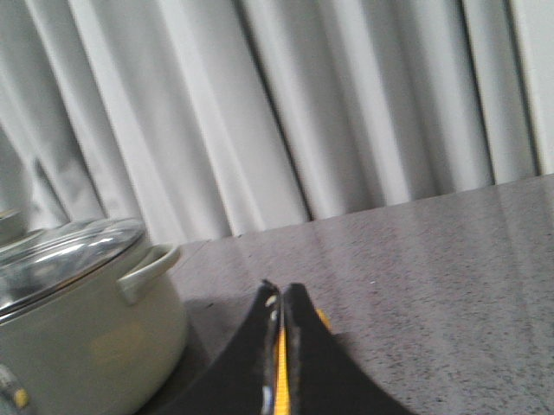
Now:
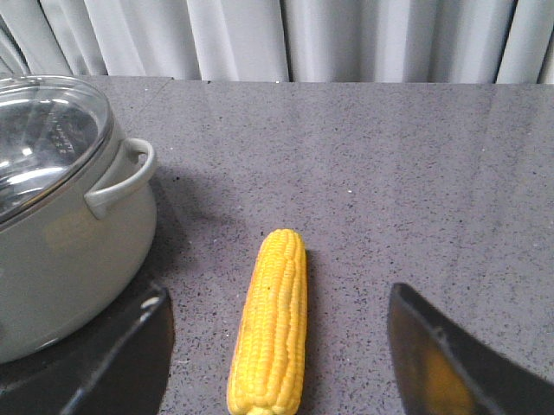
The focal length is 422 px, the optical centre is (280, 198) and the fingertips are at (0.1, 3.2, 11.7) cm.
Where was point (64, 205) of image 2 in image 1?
[96, 288]
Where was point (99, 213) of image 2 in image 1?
[129, 297]
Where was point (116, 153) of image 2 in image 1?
[145, 256]
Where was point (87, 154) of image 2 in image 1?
[117, 250]
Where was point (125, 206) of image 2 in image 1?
[154, 299]
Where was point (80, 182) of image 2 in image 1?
[110, 272]
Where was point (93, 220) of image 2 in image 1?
[122, 305]
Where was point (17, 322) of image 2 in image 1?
[52, 406]
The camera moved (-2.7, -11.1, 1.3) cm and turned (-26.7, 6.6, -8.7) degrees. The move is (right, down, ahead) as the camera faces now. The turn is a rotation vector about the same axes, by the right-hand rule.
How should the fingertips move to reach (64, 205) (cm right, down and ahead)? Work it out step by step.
Match in image 1: (96, 288)
Lens distortion: small
With the camera's turn undone = (96, 288) rotated by (26.7, -6.6, 8.7) degrees = (31, 51)
Parallax in y = 51 − 205 = -154 px
Pixels from centre = 51 − 198 = -147 px
Depth = (focal length × move down − pixels from centre × move ahead) / parallax = (422 × (-11.1) − (-147) × 1.3) / (-154) = (-4684.2 − (-191.1)) / (-154) = -4493.1 / (-154) = 29.2 cm
Right of the camera = (x − centre x) × depth / focal length = (64 − 280) × 29.2 / 422 = -14.9 cm
Down from the camera = (y − centre y) × depth / focal length = (205 − 198) × 29.2 / 422 = 0.5 cm
From the fingertips = (right, down, depth) − fingertips = (-14.9, 0.5, 29.2) − (0.1, 3.2, 11.7) = (-15.0, -2.7, 17.5) cm
Is that point where the fingertips would close? no
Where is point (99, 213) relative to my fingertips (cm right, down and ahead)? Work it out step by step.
Match in image 1: (129, 297)
Lens distortion: small
With the camera's turn undone = (129, 297) rotated by (26.7, -6.6, 8.7) degrees = (70, 67)
Parallax in y = 67 − 213 = -146 px
Pixels from centre = 67 − 198 = -131 px
Depth = (focal length × move down − pixels from centre × move ahead) / parallax = (422 × (-11.1) − (-131) × 1.3) / (-146) = (-4684.2 − (-170.3)) / (-146) = -4513.9 / (-146) = 30.9 cm
Right of the camera ≈ -13.1 cm
Down from the camera ≈ 1.1 cm
From the fingertips = (right, down, depth) − fingertips = (-13.1, 1.1, 30.9) − (0.1, 3.2, 11.7) = (-13.2, -2.1, 19.2) cm
Is that point where the fingertips would close? no
